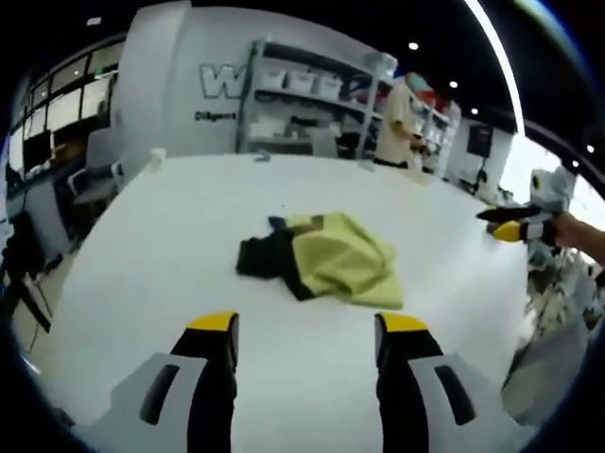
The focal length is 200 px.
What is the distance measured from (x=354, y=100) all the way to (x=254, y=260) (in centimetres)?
288.8

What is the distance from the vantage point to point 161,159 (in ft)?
1.896

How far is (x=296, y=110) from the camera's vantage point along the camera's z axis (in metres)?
2.495

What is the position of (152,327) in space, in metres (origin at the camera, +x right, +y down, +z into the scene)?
(-0.181, 0.118, 0.160)

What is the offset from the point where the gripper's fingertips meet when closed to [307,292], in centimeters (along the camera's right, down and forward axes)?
(0.3, 3.6, 13.4)

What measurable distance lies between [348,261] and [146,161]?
2448mm

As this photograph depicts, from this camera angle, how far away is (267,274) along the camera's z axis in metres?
0.282

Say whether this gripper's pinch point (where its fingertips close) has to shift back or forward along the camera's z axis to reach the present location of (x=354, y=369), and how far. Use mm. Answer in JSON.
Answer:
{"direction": "forward", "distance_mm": 50}

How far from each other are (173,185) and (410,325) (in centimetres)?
63.2

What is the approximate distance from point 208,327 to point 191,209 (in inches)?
15.31

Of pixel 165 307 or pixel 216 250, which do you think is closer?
pixel 165 307

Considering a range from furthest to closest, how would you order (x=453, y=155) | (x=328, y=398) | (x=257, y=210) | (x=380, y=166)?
(x=453, y=155)
(x=380, y=166)
(x=257, y=210)
(x=328, y=398)

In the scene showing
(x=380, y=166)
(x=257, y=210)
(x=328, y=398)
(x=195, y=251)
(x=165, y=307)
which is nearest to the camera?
(x=328, y=398)

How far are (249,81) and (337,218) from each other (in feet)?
8.364

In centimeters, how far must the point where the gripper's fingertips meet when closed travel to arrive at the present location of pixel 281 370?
10.7

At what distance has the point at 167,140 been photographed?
184.3 cm

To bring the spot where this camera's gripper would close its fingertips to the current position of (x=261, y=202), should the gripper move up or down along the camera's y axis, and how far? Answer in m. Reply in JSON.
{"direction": "up", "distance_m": 0.111}

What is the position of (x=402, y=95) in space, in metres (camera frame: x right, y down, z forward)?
(0.785, -1.086, 1.264)

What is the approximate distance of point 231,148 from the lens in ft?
7.753

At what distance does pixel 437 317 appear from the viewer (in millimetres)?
246

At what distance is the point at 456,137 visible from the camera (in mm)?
3620

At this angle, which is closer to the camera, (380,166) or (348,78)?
(380,166)

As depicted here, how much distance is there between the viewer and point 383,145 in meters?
1.484

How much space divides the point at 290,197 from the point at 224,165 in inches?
14.38

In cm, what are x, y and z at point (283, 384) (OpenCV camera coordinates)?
(-2.4, 15.5, 15.2)

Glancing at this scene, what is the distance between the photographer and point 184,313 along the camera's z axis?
19.4 cm

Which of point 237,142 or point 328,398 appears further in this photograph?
point 237,142
